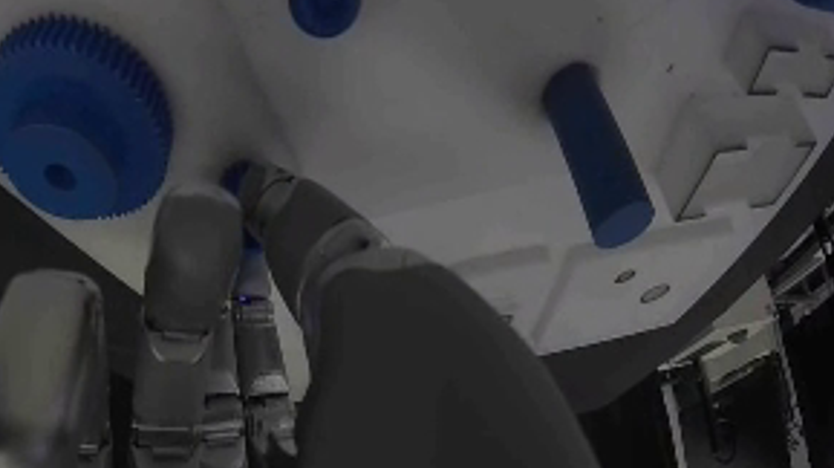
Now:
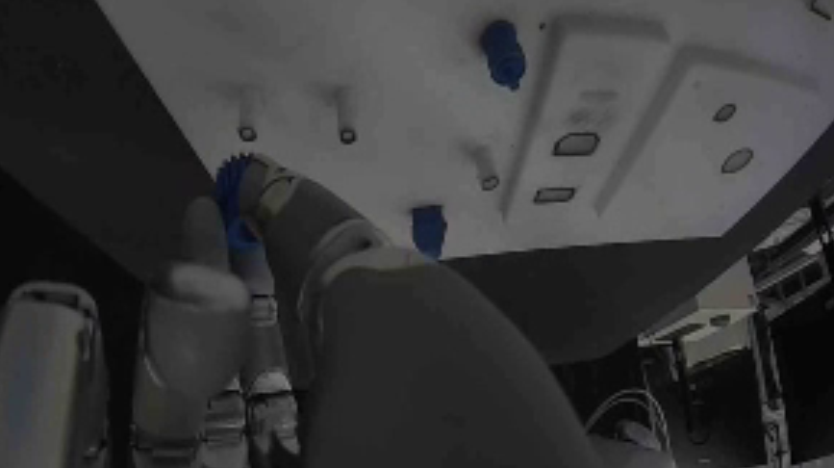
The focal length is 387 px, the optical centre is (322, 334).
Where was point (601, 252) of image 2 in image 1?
[557, 355]
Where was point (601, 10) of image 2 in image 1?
[490, 251]
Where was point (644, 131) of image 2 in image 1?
[554, 300]
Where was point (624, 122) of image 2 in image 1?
[535, 298]
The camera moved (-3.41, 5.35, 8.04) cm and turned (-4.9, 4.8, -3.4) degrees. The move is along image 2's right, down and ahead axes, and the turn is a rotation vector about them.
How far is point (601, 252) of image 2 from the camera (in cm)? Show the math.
Match in image 1: (557, 355)
Lens distortion: too large to triangulate
Estimated depth: about 26.7 cm
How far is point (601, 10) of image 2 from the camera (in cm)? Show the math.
Match in image 1: (490, 251)
Lens distortion: too large to triangulate
Estimated depth: about 10.3 cm
